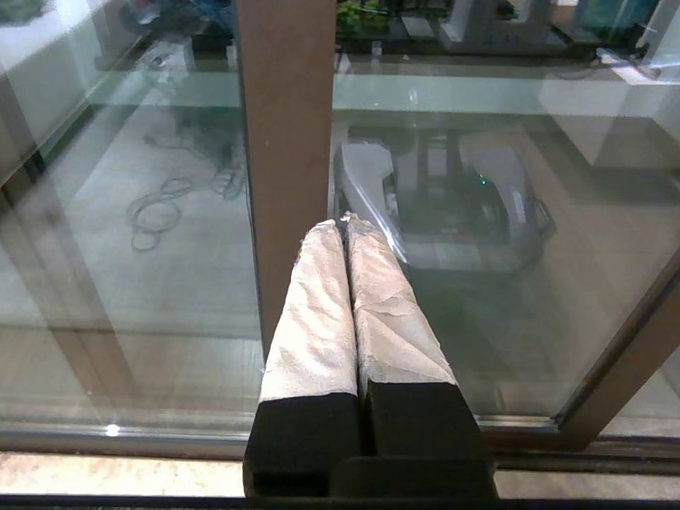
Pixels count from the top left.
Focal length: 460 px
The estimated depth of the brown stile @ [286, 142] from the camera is 459 mm.
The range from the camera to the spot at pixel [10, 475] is 936 mm.
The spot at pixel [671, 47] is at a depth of 461 mm.
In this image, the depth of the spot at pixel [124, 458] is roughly 973 mm.
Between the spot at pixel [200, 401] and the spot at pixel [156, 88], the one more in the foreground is the spot at pixel [156, 88].
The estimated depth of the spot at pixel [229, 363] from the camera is 791 mm.
